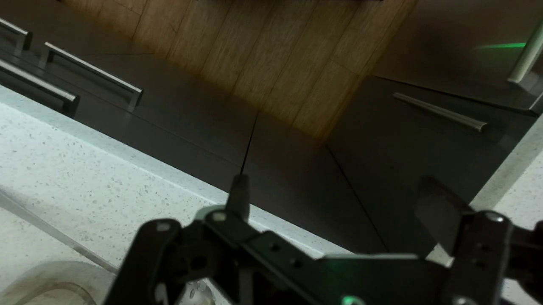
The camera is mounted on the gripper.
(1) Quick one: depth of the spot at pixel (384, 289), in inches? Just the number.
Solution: 3.3
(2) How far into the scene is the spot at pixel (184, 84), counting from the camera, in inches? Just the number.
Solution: 38.8
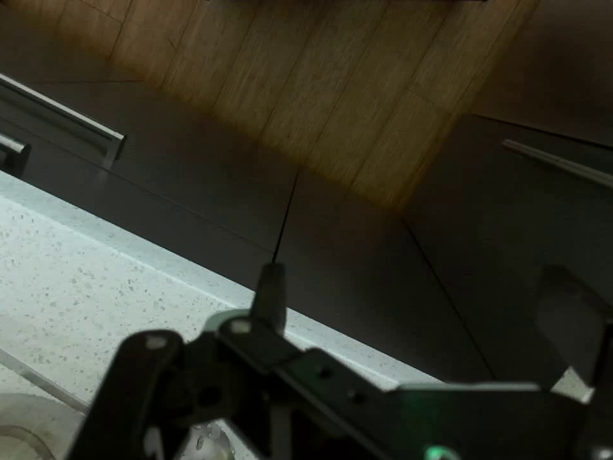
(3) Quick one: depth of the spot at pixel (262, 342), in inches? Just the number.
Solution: 4.3
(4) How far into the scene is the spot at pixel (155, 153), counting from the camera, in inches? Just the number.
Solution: 28.3
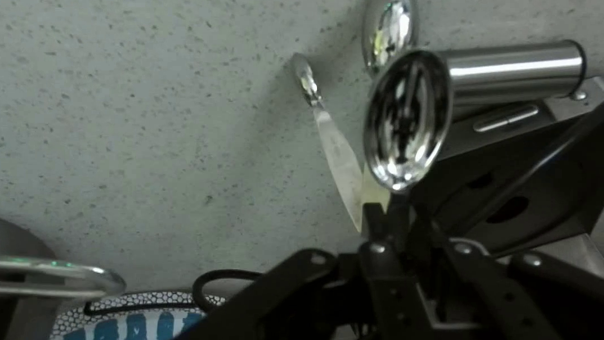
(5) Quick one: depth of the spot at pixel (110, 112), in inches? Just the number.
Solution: 9.1
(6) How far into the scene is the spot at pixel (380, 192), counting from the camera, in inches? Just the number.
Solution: 6.9
